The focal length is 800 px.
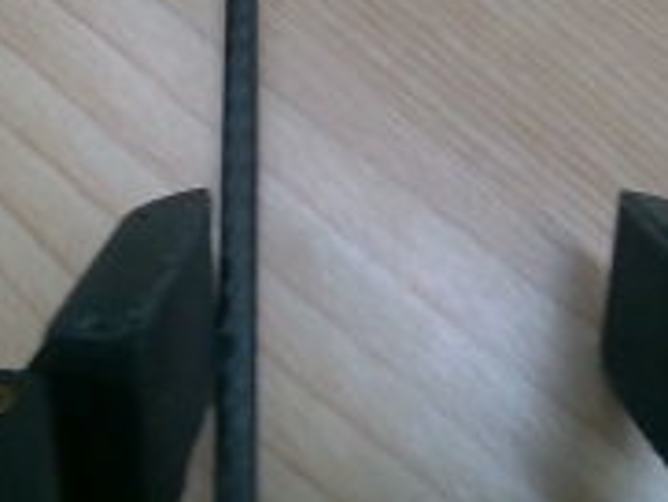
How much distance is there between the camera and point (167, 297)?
0.07m

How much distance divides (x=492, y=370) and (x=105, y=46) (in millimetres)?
76

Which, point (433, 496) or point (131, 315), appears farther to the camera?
point (433, 496)

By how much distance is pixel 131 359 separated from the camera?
6.6 cm

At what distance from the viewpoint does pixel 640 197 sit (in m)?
0.09

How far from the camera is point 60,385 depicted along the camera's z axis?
6.7 centimetres

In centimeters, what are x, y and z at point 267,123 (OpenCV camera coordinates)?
(-1.0, -1.9, 11.9)

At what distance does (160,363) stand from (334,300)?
0.135 feet

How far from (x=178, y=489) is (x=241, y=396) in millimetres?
28

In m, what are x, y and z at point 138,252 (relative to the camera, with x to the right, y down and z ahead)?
(-0.019, 0.000, 0.080)

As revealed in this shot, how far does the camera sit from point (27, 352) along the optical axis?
109mm

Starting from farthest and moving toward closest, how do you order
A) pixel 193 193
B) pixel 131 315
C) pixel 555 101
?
1. pixel 555 101
2. pixel 193 193
3. pixel 131 315

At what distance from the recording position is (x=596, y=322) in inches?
4.27

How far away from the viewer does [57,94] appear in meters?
0.12

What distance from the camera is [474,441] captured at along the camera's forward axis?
0.10m

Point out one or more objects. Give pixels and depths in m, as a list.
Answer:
- rod (238, 46): 0.123 m

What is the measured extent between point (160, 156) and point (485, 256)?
49 mm

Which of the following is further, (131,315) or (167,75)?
(167,75)
